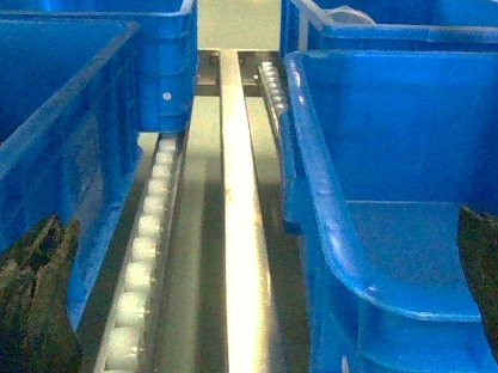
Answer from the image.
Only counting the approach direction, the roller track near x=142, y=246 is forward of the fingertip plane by 25 cm.
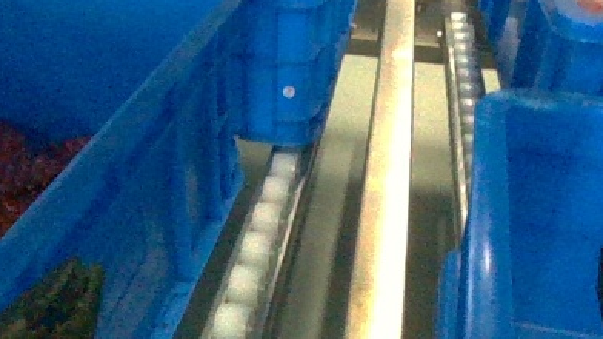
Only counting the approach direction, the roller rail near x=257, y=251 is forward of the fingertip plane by 28 cm.
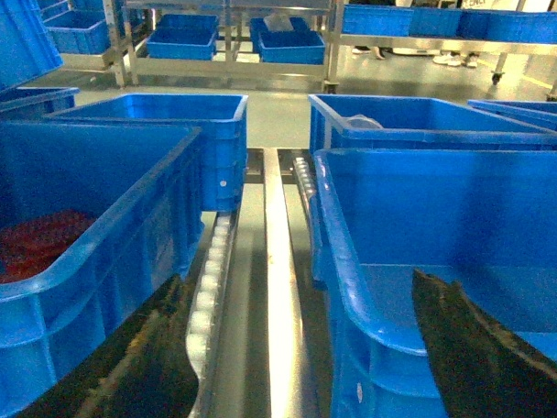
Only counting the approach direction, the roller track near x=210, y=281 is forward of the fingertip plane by 28 cm.
